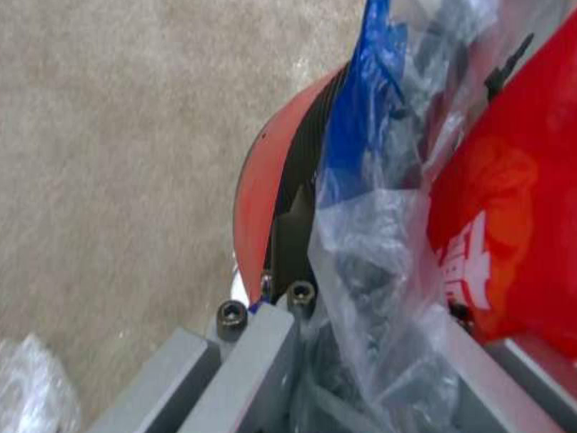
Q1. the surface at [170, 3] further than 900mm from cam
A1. no

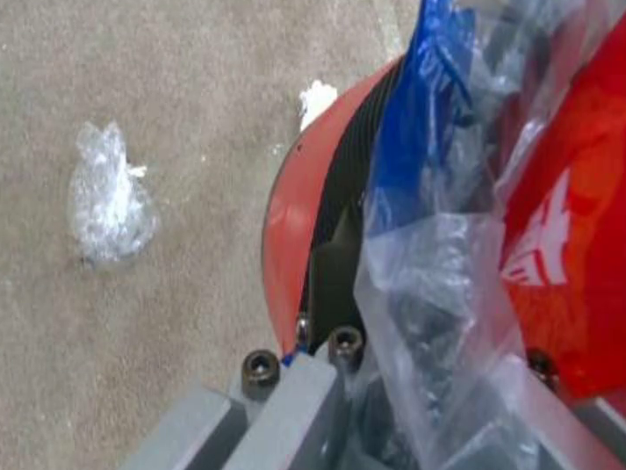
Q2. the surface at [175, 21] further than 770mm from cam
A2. no

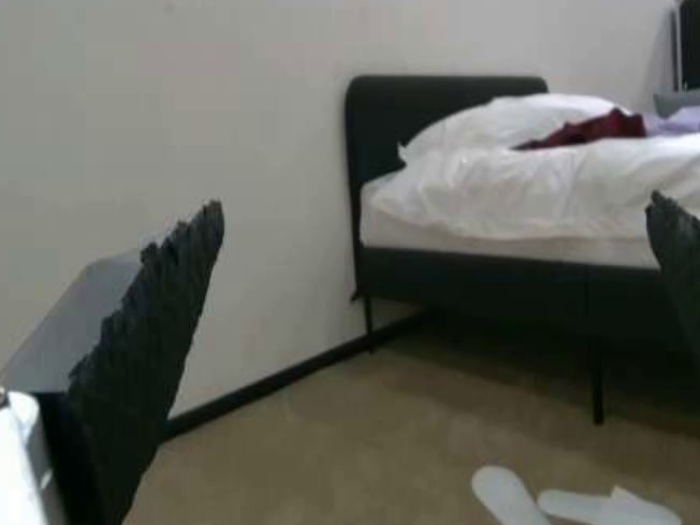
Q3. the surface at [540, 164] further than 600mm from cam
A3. yes

